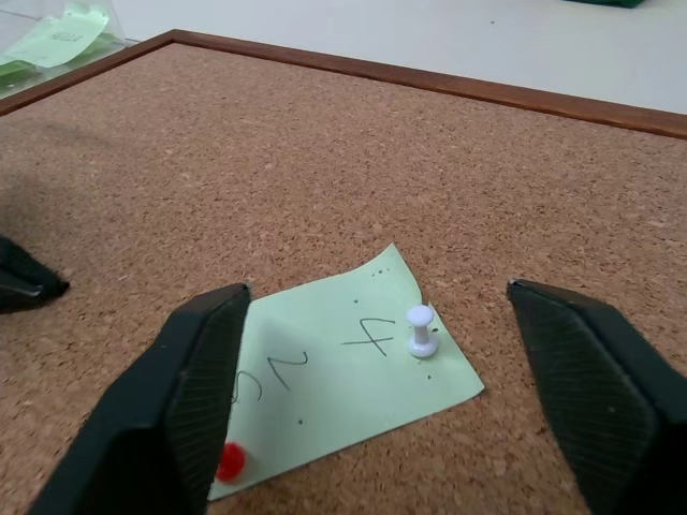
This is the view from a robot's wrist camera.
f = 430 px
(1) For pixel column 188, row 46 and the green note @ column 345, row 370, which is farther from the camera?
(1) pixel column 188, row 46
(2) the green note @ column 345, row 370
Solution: (1)
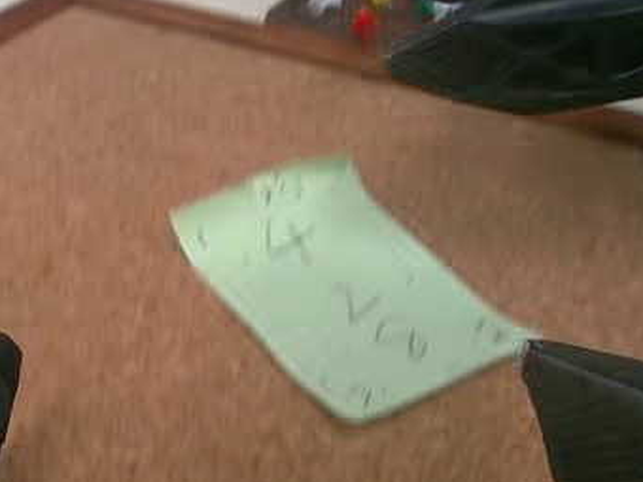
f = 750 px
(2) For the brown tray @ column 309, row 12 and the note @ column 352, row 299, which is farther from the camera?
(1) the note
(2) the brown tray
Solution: (2)
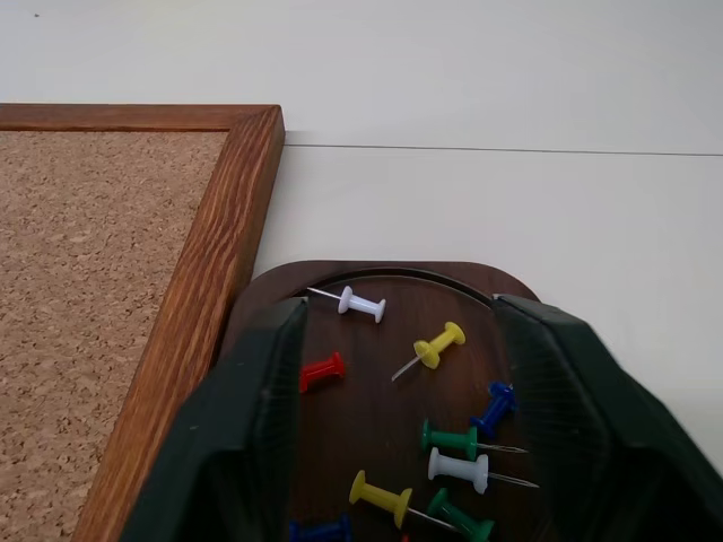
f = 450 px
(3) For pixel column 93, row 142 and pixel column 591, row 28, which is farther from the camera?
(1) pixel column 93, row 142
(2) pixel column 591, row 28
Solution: (2)
